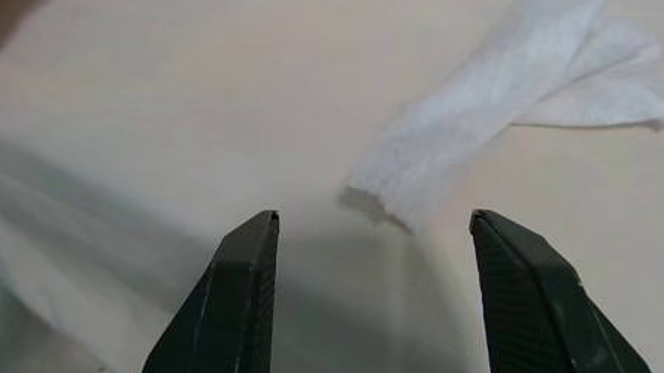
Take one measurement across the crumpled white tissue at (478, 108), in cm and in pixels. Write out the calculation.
Actual span ≈ 10.3 cm
Edge pixels: (360, 159), (647, 37)
Span in the image = √((647 − 360)² + (159 − 37)²) = 312 px
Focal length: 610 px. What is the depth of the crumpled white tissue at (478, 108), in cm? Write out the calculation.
Depth = focal length × actual span / span in the image = 610 × 10.3 / 312 = 20.1 cm
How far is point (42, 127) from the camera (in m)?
0.229
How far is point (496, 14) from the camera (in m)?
0.210
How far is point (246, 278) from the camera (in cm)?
8.4
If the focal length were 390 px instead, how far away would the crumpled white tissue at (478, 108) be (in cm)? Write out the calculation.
Depth = focal length × actual span / span in the image = 390 × 10.3 / 312 = 12.9 cm
